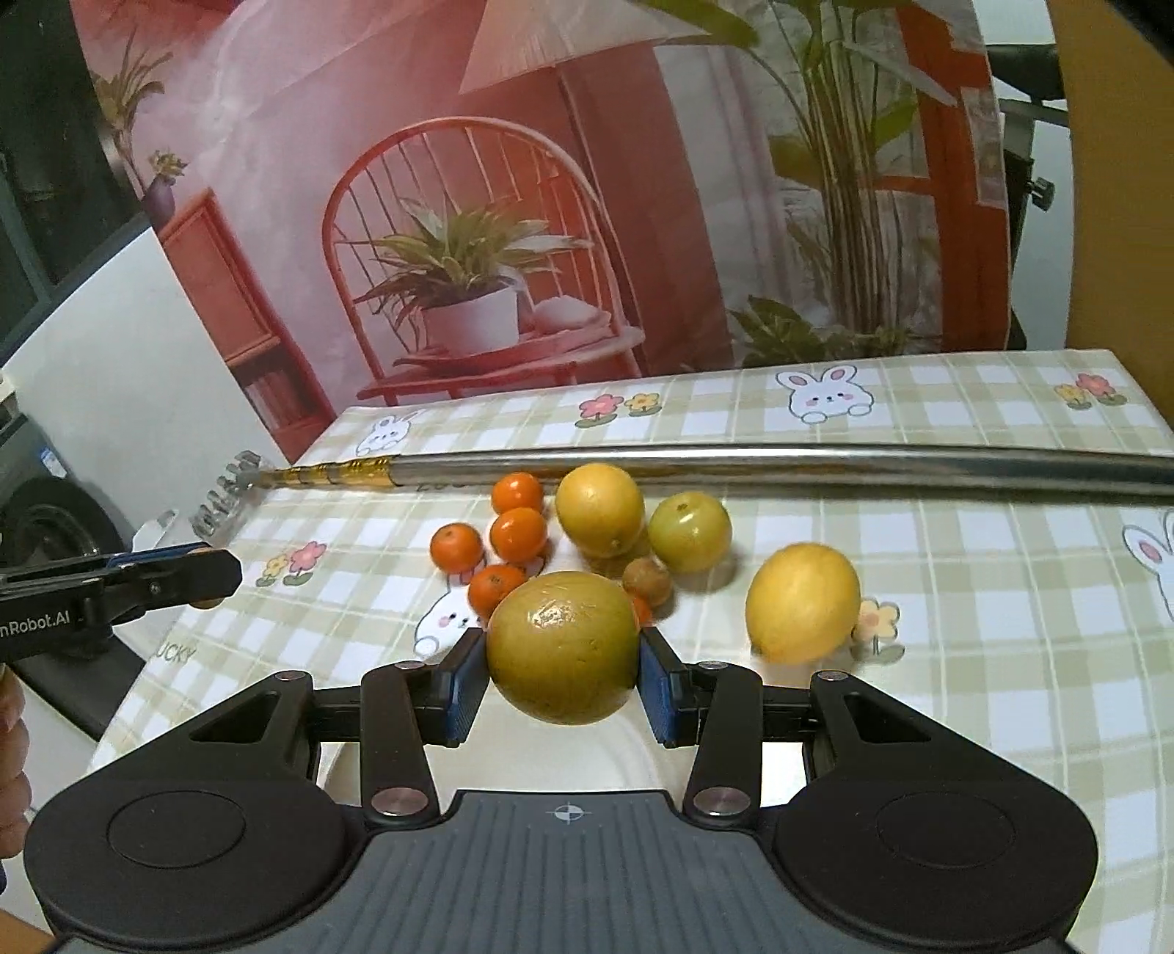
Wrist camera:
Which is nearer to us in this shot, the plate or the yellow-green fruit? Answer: The yellow-green fruit.
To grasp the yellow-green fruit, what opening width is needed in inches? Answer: 1.4in.
